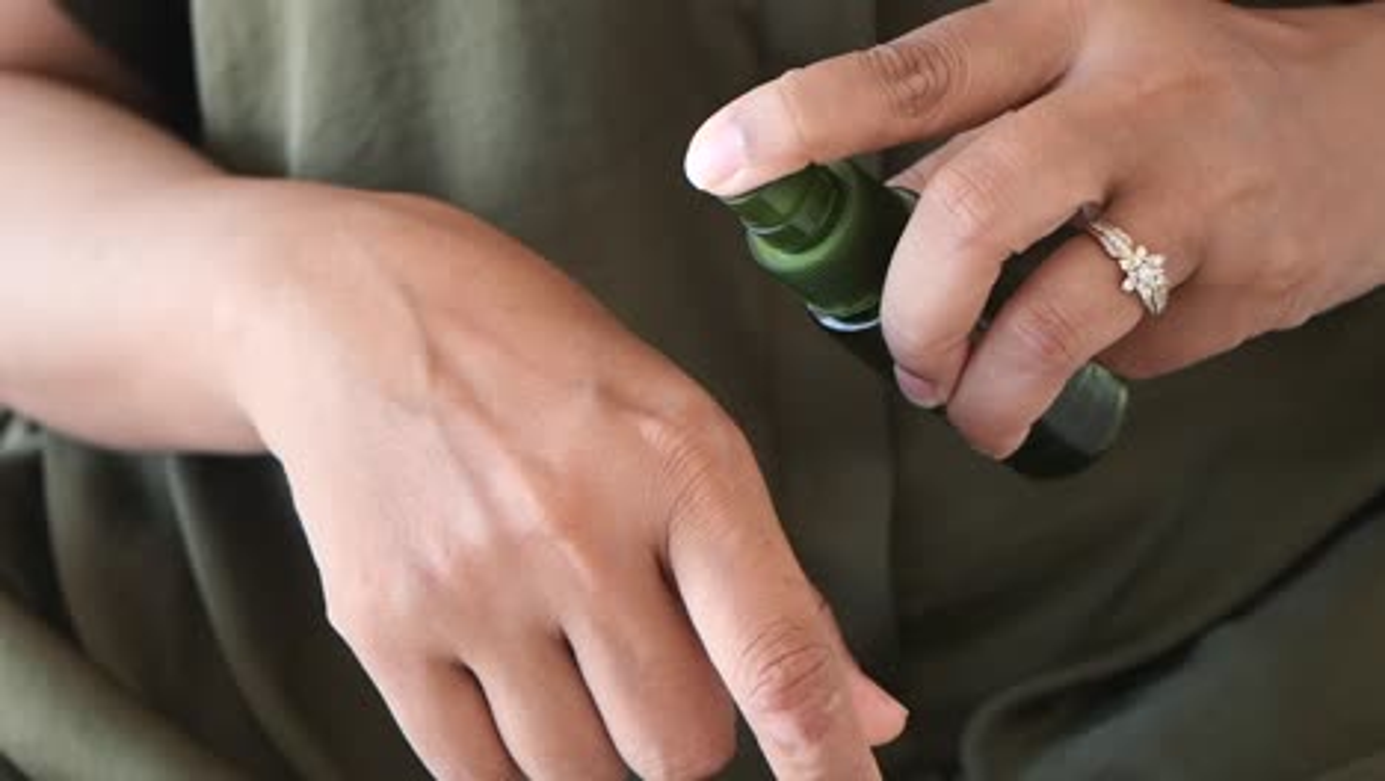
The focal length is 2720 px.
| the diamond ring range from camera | 478 mm |
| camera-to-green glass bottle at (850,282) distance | 471 mm |
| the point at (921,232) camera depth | 462 mm |
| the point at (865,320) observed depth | 482 mm |
